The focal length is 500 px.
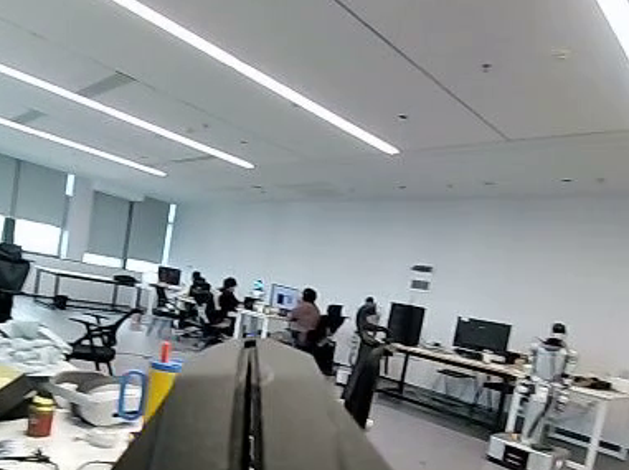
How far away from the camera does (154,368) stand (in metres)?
0.86

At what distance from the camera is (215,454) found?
0.200ft

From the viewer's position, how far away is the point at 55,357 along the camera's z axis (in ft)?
4.59

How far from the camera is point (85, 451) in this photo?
0.86m

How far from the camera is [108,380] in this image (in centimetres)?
107.2

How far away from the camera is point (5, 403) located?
912 mm

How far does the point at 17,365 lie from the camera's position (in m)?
1.29

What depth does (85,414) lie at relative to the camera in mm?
1006

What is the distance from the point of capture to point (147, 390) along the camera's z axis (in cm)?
87.8
